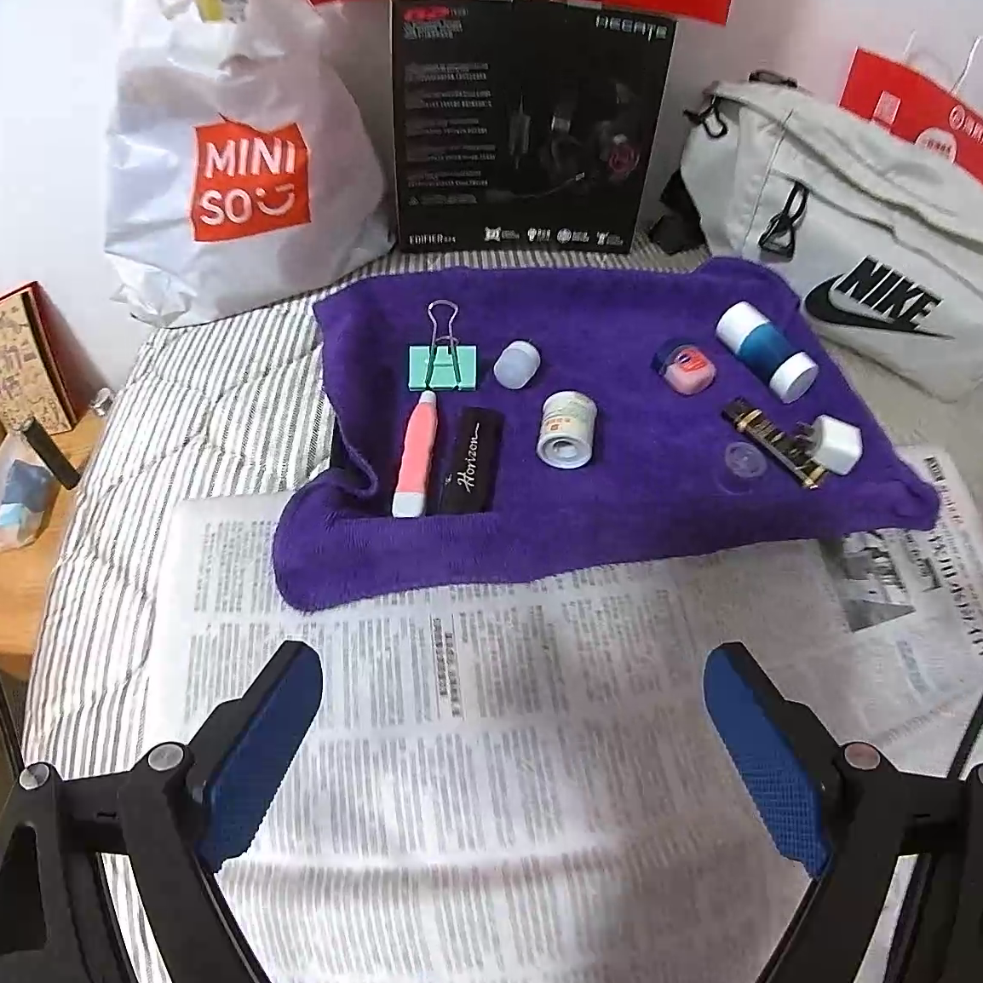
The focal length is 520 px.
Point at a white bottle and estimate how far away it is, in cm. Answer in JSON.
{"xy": [567, 428], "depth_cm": 26.7}
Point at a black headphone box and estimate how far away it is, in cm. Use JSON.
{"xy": [530, 126], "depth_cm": 32.8}
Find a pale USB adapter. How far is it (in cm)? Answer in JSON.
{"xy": [836, 445], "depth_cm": 28.1}
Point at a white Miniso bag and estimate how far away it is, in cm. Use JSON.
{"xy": [239, 177], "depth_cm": 25.7}
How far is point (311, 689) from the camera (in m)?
0.101
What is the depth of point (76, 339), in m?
0.488
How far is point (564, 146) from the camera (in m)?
0.345
